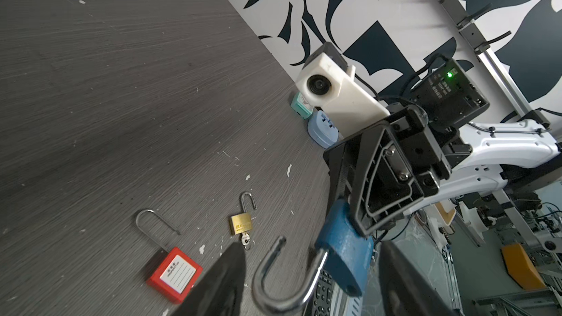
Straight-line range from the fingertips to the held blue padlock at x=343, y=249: 3.7 cm.
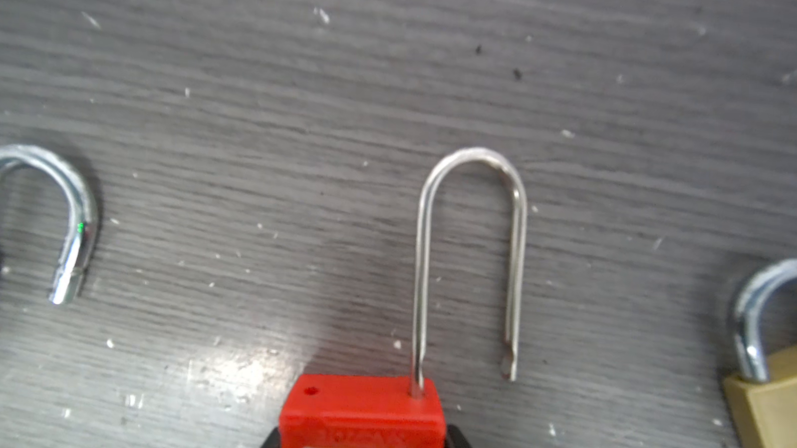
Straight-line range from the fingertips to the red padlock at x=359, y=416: 2.4 cm.
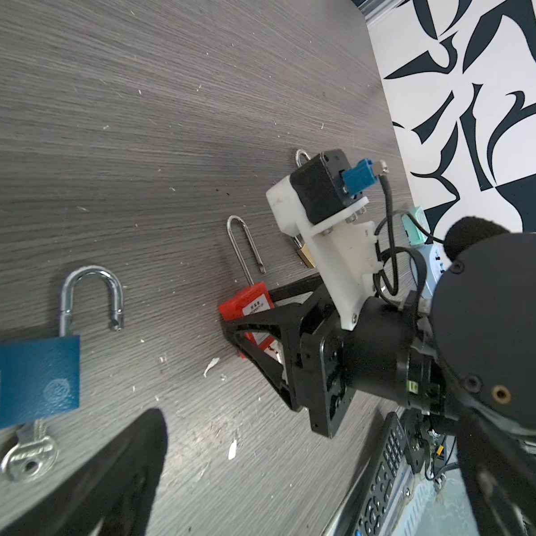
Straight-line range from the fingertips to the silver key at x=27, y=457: 14.2 cm.
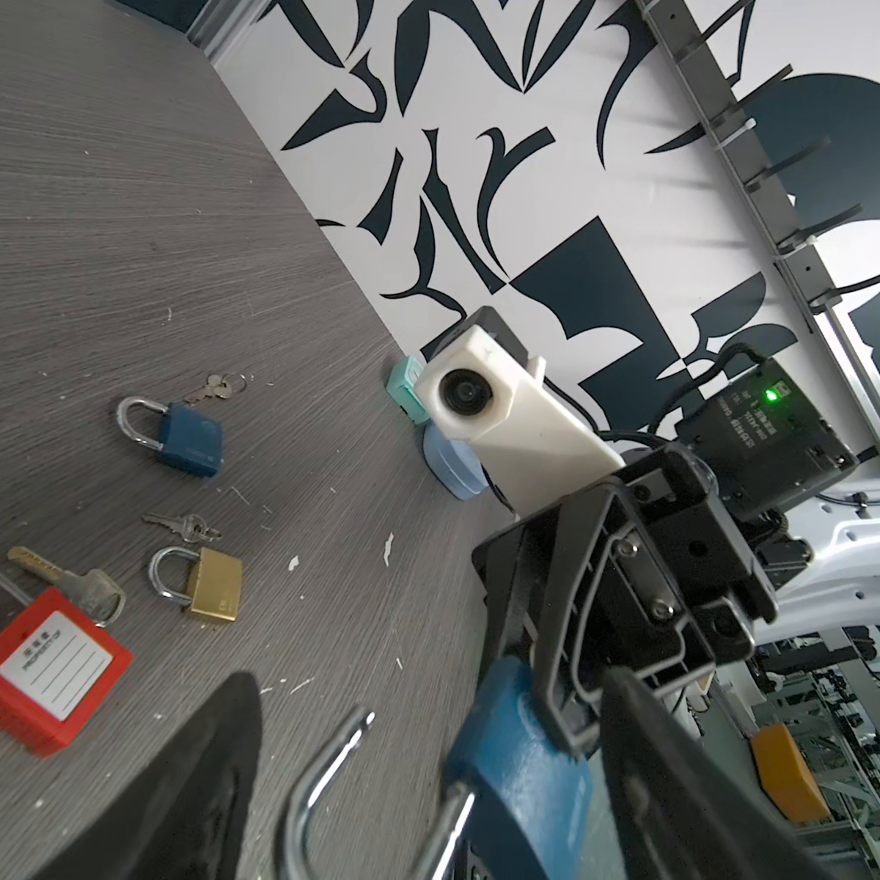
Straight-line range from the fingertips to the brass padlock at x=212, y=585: 21.9 cm.
